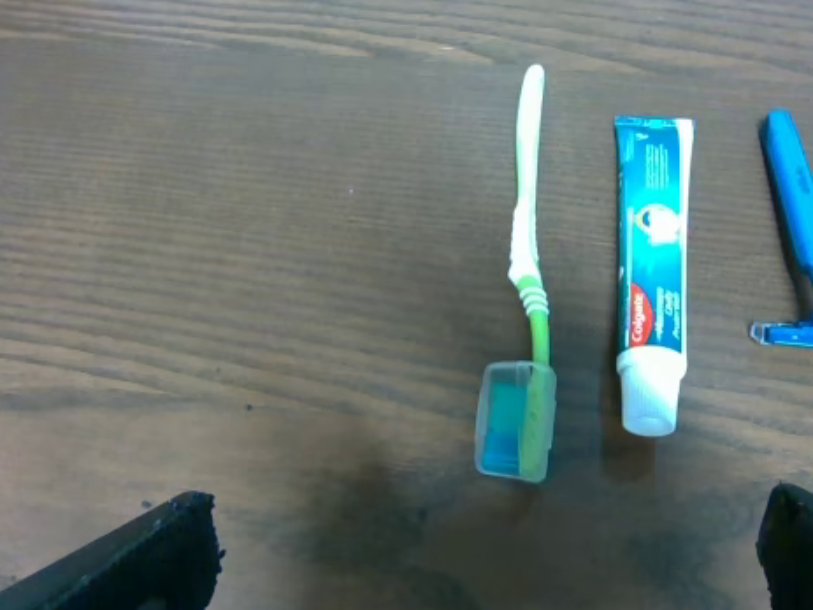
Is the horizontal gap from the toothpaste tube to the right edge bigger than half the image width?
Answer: No
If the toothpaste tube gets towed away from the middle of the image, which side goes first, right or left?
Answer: Right
